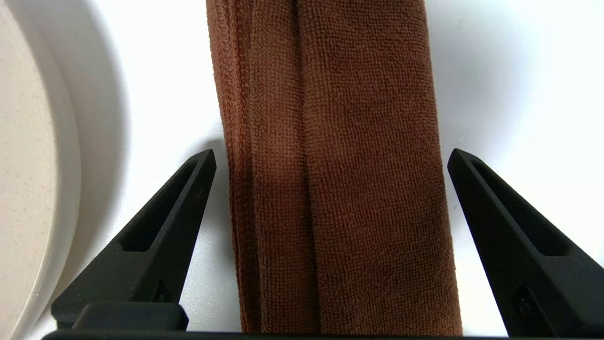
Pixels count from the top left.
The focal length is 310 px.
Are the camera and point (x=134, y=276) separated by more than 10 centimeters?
no
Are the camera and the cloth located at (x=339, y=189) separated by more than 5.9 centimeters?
yes
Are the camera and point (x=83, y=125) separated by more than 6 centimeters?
yes
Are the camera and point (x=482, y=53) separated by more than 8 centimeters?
yes
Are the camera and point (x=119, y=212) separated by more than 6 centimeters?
yes
